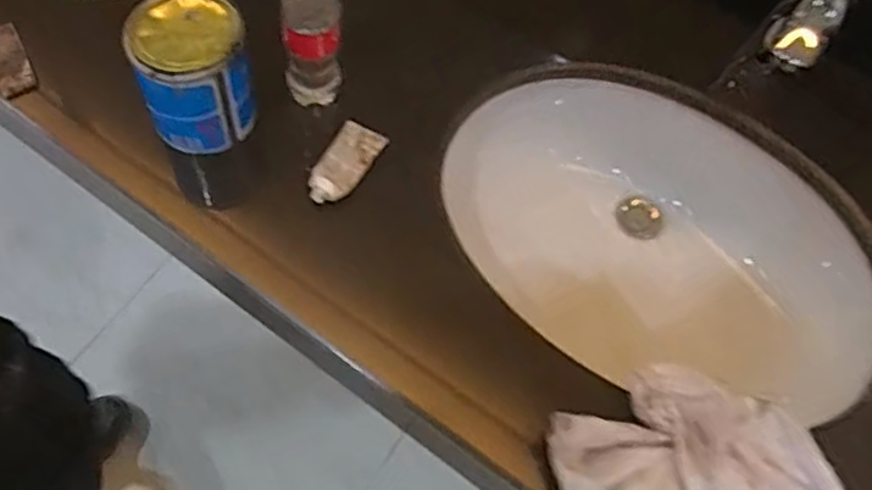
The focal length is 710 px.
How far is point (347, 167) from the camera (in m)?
0.69
